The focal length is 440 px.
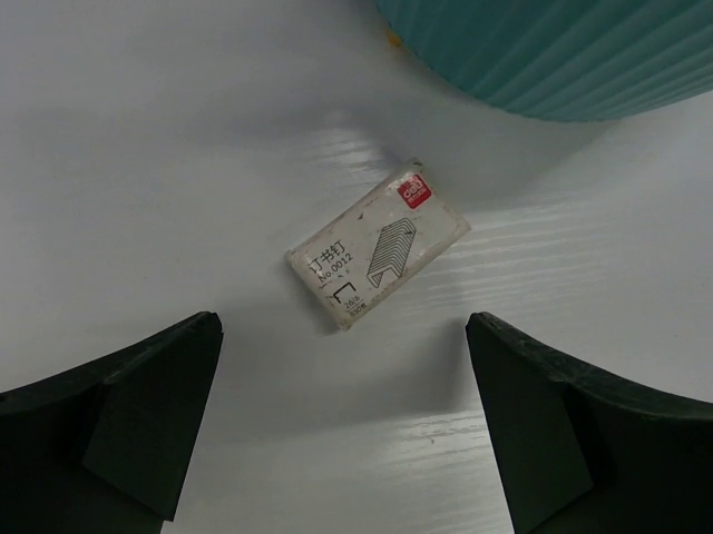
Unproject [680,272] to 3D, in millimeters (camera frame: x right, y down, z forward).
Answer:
(121, -1, 163)

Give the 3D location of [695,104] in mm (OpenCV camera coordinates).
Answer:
(124, -63, 160)

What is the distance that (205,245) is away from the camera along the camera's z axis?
15.1 cm

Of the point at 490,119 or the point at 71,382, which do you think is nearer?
the point at 71,382

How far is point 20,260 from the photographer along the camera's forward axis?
0.483ft

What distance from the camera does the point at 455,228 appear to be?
141 mm

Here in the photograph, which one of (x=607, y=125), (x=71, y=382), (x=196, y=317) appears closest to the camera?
(x=71, y=382)

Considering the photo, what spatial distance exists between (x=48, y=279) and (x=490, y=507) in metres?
0.18

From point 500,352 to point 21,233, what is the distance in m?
0.16

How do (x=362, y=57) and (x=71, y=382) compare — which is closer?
(x=71, y=382)

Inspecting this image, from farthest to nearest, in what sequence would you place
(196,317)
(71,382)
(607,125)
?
(607,125) → (196,317) → (71,382)

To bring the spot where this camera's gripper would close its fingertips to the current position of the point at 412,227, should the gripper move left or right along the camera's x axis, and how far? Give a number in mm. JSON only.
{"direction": "right", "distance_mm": 23}

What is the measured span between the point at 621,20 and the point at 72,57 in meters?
0.16

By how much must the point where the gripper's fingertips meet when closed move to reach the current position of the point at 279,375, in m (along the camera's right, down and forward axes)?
(-0.023, 0.020, 0.006)

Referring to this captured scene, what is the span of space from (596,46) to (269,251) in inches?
4.33

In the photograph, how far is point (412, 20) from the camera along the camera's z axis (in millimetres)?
113

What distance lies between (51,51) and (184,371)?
0.12 meters

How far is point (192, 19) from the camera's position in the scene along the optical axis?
0.15 metres

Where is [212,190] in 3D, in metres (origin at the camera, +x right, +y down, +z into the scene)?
(-0.051, -0.029, 0.150)

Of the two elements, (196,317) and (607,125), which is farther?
(607,125)

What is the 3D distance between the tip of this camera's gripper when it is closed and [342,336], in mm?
9

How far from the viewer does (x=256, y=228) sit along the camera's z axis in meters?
0.15

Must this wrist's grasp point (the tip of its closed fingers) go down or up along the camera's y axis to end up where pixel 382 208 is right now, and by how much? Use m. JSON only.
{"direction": "up", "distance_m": 0.037}

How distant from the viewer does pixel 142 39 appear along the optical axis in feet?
0.48

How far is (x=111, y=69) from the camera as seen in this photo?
0.478 feet

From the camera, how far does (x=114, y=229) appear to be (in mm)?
149

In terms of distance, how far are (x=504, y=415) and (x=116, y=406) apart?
0.301 ft
